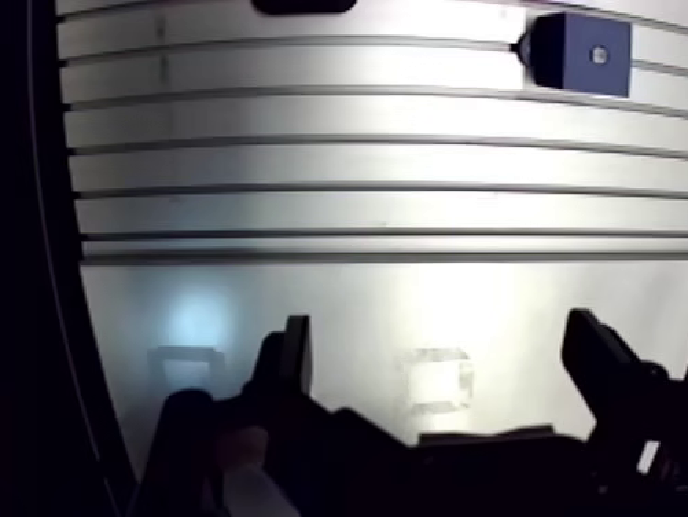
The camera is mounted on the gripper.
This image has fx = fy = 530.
1. So how far away from us is the point at [91, 285] in this picture? No need to be exact.
about 56 cm
2. Say the depth of the point at [641, 278]. No need to be exact.
about 58 cm
3. I want to know how far the point at [374, 404] is from the camera. No need to be exact.
about 62 cm
